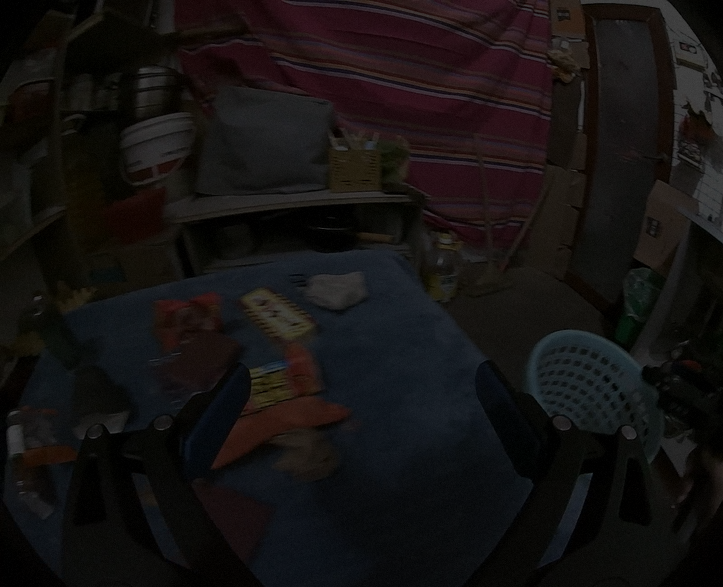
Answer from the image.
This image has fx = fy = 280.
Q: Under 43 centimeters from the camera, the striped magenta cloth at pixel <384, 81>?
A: no
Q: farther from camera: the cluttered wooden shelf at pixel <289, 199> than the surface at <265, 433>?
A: yes
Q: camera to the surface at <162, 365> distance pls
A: Roughly 25.9 centimeters.
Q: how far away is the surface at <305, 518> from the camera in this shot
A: That's 15.7 centimeters.
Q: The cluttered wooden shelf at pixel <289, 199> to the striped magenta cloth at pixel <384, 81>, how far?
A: Around 68.5 centimeters.
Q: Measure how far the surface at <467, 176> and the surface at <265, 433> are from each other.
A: I'd say 139.1 centimeters.
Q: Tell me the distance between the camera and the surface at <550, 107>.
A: Somewhere near 106.9 centimeters.
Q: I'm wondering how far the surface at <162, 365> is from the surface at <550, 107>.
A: About 191.2 centimeters.
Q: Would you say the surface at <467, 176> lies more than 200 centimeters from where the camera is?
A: no
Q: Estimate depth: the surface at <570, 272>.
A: It's about 138.7 centimeters away.
